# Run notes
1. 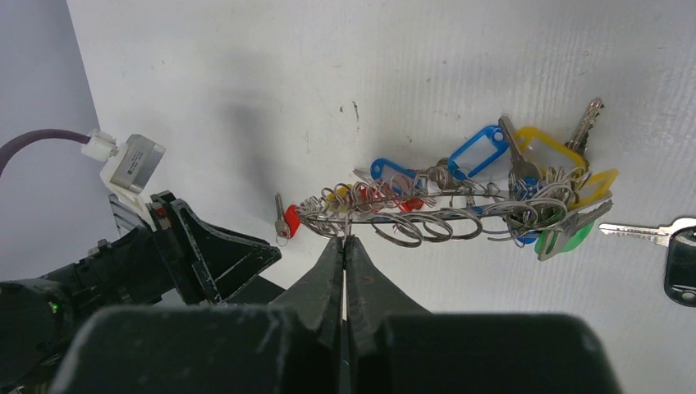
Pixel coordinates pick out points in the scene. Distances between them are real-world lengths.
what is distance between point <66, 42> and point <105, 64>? 15.9 cm
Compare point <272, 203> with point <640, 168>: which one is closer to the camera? Point <640, 168>
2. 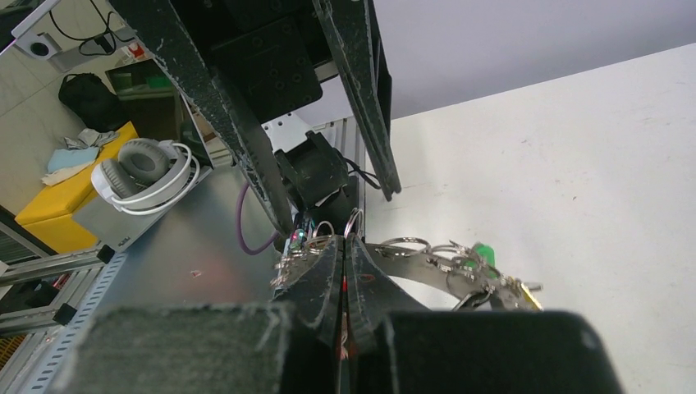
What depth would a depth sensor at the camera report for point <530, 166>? 50.2 cm
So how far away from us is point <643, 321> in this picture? 31.8 cm
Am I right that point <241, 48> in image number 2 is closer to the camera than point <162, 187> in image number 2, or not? Yep
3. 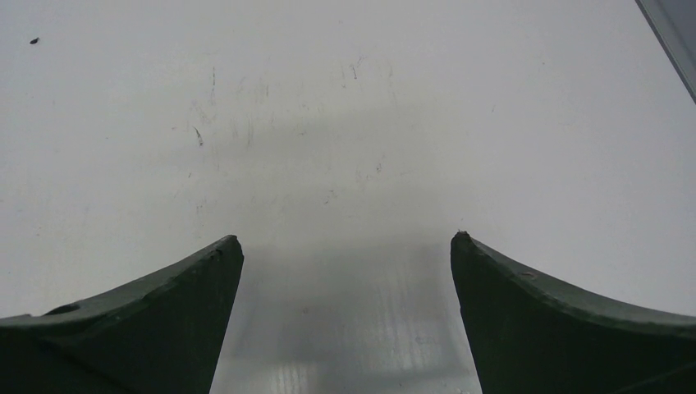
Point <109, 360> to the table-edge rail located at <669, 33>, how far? 30.8 cm
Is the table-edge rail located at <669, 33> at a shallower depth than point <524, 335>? Nope
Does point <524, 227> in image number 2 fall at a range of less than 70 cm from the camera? Yep
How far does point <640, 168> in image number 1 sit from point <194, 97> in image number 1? 45.6 cm
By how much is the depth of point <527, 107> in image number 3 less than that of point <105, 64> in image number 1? 38.2 cm
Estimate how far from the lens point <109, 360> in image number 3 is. 6.7 cm
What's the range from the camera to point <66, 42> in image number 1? 65.4 cm
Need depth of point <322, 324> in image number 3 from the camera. 16.5 cm
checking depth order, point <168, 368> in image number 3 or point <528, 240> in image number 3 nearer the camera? Point <168, 368> in image number 3
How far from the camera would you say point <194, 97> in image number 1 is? 45.1 cm
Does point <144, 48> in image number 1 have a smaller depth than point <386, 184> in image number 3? Nope
